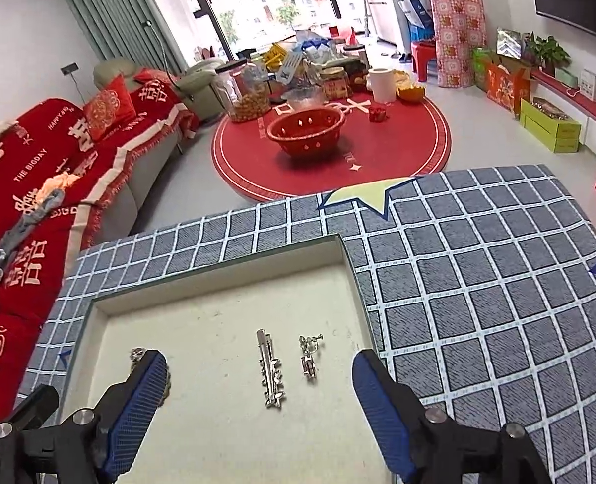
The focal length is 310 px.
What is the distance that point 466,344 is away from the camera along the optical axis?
202 millimetres

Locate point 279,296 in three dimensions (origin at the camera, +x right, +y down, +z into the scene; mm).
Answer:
(-17, 50, 276)

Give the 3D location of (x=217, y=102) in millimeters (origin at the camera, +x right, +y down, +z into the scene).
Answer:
(-606, -1131, 2201)

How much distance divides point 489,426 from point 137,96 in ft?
7.45

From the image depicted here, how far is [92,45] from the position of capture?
2.22 metres

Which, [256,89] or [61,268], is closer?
[61,268]

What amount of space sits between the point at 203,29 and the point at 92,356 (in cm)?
471.3

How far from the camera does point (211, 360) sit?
24.2 centimetres

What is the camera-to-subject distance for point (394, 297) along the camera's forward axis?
0.25 meters

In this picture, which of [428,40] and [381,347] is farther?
[428,40]

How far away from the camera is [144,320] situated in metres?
0.29

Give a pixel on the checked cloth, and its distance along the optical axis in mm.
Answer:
(490, 295), 226 mm

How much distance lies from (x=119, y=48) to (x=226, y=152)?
285.5cm

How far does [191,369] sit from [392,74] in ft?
3.00

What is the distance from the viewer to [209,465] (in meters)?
0.17

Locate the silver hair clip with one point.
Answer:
(269,369)

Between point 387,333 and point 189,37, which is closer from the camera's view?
point 387,333

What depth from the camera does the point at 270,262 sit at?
0.28 m

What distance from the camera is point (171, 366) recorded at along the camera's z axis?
0.24 m

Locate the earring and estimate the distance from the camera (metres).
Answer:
[309, 359], 0.224 metres
